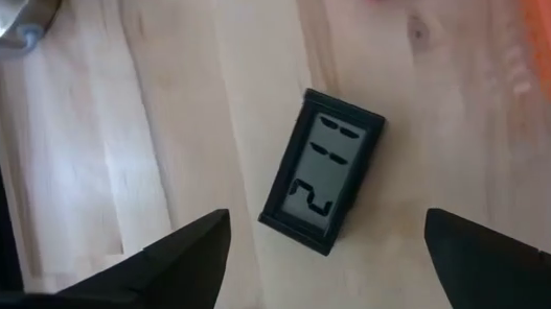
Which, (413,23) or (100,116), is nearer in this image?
(413,23)

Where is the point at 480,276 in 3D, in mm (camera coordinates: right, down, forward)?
(48, 28, 75)

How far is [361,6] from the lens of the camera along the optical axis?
14.1 cm

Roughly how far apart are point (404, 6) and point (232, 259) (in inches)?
5.55

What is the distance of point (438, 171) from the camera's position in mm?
132

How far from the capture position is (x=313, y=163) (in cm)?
14.1

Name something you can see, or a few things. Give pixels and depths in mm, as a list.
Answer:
- small black clock (321, 171): 139 mm

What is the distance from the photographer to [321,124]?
138 mm

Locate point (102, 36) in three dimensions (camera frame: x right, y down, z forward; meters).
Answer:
(-0.098, -0.067, 0.200)

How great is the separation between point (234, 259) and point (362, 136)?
0.092m

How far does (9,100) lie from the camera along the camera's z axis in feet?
0.777

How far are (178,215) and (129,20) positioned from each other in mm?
110

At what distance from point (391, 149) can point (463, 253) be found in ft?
0.211

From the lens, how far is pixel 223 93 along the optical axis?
17.0 cm

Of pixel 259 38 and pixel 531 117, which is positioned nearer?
pixel 531 117

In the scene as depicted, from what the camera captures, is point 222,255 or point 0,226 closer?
point 222,255

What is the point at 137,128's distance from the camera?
0.636 feet

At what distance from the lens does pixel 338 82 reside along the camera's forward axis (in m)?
0.147
